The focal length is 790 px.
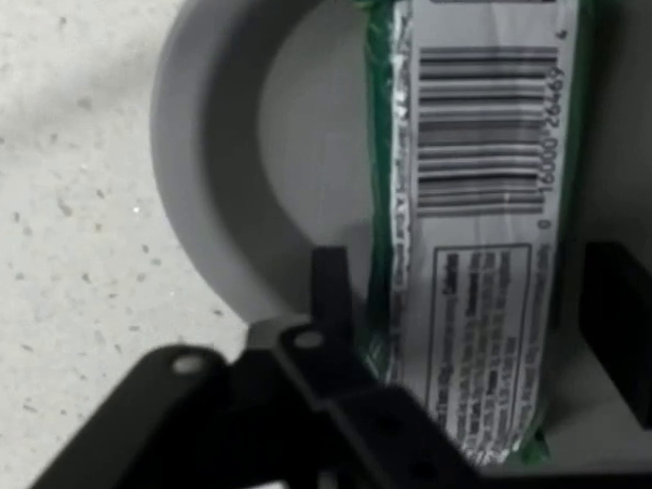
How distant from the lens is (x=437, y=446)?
9.2cm

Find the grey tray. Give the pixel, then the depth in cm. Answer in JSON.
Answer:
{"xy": [188, 98], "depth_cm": 15.8}

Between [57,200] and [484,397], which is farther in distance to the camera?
[57,200]

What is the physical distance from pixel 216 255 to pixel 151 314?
4.1cm

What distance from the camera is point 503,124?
14.5 cm

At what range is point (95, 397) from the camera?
224 millimetres

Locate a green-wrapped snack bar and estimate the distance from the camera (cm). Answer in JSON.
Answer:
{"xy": [485, 141], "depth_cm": 14.6}

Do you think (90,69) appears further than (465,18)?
Yes

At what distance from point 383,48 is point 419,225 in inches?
1.36

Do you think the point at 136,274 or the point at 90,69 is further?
the point at 136,274

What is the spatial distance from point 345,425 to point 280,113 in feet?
0.303

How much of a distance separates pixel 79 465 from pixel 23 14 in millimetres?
113

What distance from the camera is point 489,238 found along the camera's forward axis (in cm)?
15.5

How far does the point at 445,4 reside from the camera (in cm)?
13.6

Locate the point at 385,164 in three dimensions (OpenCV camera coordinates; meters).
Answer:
(0.011, -0.015, 0.150)

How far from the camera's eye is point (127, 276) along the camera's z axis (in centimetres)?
20.3

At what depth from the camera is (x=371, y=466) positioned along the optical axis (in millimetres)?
90

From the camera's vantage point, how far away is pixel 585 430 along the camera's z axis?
210 mm

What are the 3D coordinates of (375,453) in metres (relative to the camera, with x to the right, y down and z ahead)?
(0.006, 0.024, 0.091)
